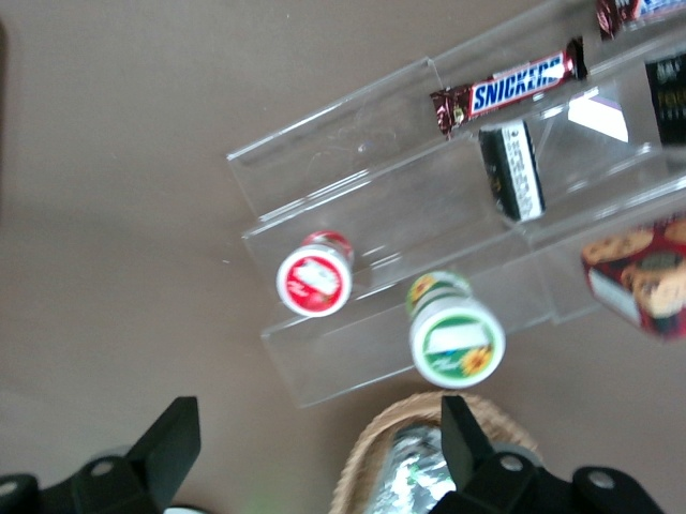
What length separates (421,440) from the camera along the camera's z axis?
452 millimetres

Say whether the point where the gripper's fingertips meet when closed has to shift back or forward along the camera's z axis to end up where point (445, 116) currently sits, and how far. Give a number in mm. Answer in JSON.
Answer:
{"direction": "forward", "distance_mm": 251}

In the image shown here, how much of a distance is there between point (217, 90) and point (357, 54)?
15.7 cm

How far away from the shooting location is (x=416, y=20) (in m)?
0.419

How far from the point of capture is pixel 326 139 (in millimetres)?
454

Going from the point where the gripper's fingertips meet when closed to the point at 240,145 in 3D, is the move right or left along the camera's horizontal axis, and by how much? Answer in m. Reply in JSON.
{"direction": "left", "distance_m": 0.110}

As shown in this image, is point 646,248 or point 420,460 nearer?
point 646,248

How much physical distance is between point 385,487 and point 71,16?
63.3cm

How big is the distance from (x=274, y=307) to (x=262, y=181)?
0.504 ft

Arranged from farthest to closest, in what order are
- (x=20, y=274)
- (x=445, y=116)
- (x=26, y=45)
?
(x=20, y=274), (x=26, y=45), (x=445, y=116)

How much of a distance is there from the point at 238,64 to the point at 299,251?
253 millimetres

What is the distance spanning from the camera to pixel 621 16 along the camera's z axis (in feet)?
1.207

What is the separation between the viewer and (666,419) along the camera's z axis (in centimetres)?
51.1

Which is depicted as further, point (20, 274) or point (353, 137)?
point (20, 274)

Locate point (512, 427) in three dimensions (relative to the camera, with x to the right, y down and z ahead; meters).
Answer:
(0.192, 0.199, 0.478)

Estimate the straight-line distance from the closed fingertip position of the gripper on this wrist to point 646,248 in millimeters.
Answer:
245

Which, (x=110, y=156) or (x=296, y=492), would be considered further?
(x=296, y=492)

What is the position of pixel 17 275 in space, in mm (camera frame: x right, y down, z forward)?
(-420, 23, 520)

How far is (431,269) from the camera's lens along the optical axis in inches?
13.02

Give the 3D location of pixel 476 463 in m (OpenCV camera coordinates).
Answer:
(0.032, 0.052, 0.103)

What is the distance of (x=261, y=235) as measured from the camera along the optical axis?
1.594 ft

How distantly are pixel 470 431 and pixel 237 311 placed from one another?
1.427 ft

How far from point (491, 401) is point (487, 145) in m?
0.338

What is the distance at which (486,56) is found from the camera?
423mm

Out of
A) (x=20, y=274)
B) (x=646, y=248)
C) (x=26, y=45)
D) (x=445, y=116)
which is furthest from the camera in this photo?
(x=20, y=274)

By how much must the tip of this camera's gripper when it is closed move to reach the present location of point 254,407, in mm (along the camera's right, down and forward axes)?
(-114, 145, 390)

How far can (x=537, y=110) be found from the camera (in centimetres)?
40.4
